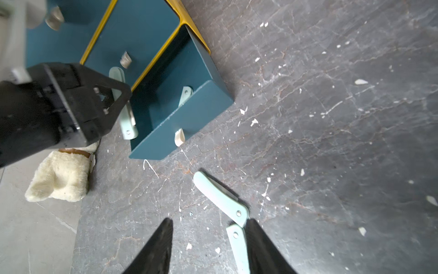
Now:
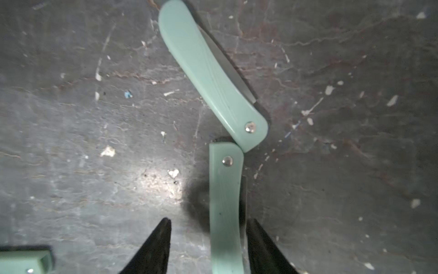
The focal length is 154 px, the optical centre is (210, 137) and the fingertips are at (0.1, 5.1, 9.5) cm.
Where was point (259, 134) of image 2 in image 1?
[243, 216]
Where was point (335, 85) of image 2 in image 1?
[270, 176]
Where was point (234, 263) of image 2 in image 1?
out of view
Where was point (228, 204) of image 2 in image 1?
[244, 262]
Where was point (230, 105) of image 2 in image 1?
[227, 206]
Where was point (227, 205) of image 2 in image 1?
[243, 263]
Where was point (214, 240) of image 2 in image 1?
out of view
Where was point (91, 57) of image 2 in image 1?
[176, 202]
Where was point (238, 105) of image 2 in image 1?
[230, 204]
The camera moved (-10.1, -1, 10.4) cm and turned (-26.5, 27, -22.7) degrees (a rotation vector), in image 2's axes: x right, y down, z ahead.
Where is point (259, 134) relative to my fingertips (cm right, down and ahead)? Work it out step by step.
Same point in image 1: (243, 216)
Lens distortion: small
With the camera's turn undone = (243, 216) rotated by (26.5, -27, 22.7) degrees = (152, 133)
Disparity in x = 152 - 259 = -107 px
Pixels from centre = 152 - 210 = -58 px
Depth = (focal length * move right - pixels from centre * move ahead) / disparity = (154 * (-10.1) - (-58) * 10.4) / (-107) = (-1555.4 - (-603.2)) / (-107) = -952.2 / (-107) = 8.9 cm
Right of the camera = (x - centre x) * depth / focal length = (259 - 210) * 8.9 / 154 = 2.8 cm
Down from the camera = (y - centre y) * depth / focal length = (134 - 137) * 8.9 / 154 = -0.2 cm
From the fingertips = (right, down, depth) - fingertips = (2.8, -0.2, 8.9) - (0.1, 5.1, 9.5) = (2.7, -5.3, -0.6) cm
Between the fingers? no
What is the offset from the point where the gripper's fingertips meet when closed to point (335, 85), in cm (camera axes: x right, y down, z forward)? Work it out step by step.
Same point in image 1: (270, 176)
Lens distortion: small
With the camera's turn undone = (270, 176) rotated by (26.5, -27, 22.7) degrees = (190, 108)
Disparity in x = 190 - 335 = -145 px
Pixels from centre = 190 - 210 = -20 px
Depth = (focal length * move right - pixels from centre * move ahead) / disparity = (154 * (-10.1) - (-20) * 10.4) / (-145) = (-1555.4 - (-208)) / (-145) = -1347.4 / (-145) = 9.3 cm
Right of the camera = (x - centre x) * depth / focal length = (335 - 210) * 9.3 / 154 = 7.5 cm
Down from the camera = (y - centre y) * depth / focal length = (85 - 137) * 9.3 / 154 = -3.1 cm
From the fingertips = (right, down, depth) - fingertips = (7.5, -3.1, 9.3) - (0.1, 5.1, 9.5) = (7.4, -8.2, -0.2) cm
Between the fingers? no
